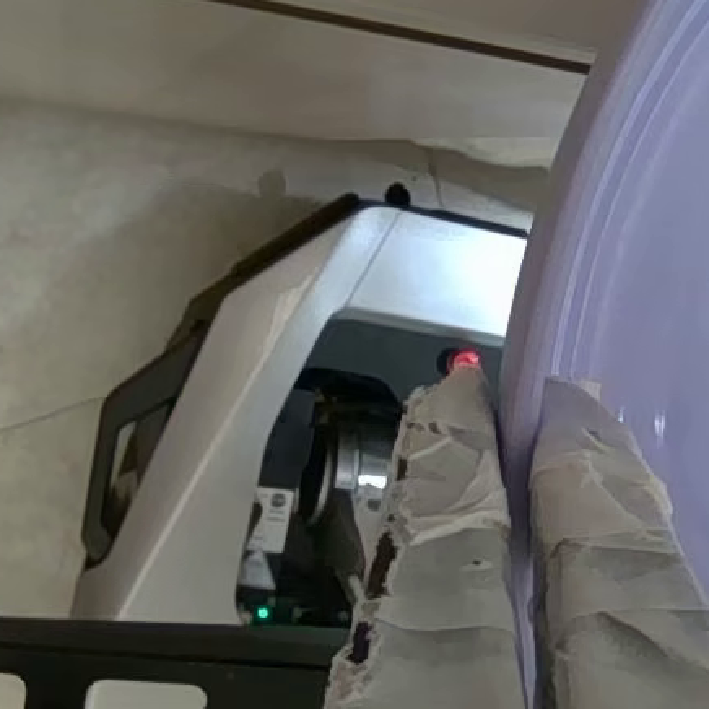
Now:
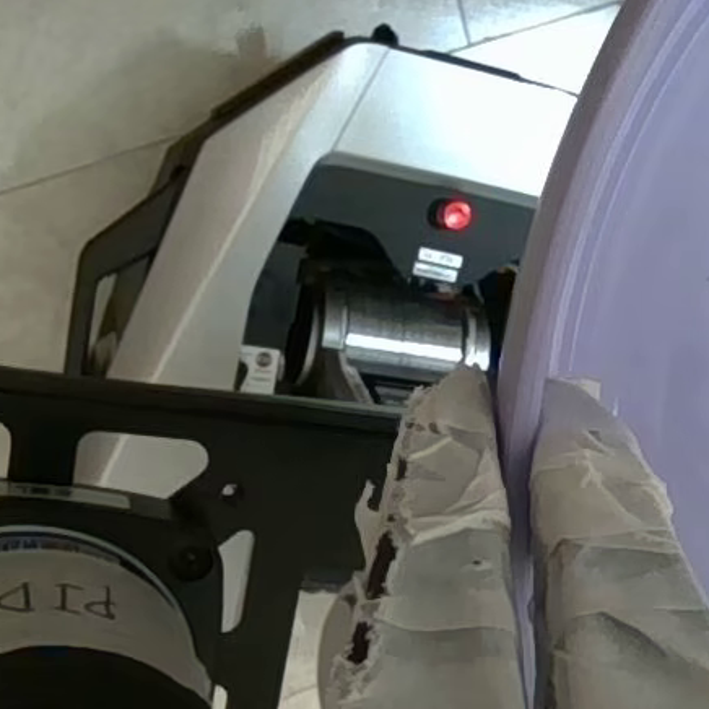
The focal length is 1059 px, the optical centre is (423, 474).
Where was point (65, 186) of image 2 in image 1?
[78, 417]
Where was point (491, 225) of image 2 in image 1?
hidden
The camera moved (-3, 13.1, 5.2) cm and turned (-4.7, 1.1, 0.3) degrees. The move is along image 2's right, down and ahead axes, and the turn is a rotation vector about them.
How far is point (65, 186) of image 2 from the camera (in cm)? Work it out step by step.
Same point in image 1: (78, 417)
Lens distortion: small
Corrected for the turn = (78, 417) rotated by (4.7, -1.1, -0.3) degrees = (52, 331)
Parallax in y = 331 - 186 = 145 px
Pixels from centre = 331 - 474 = -143 px
Depth = (focal length · move down - pixels from centre · move ahead) / parallax = (1059 · 13.1 - (-143) · 5.2) / 145 = (13872.9 - (-743.6)) / 145 = 14616.5 / 145 = 100.8 cm
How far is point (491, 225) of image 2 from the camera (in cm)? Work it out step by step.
Same point in image 1: hidden, so can't triangulate
Estimated depth ≈ 89.0 cm
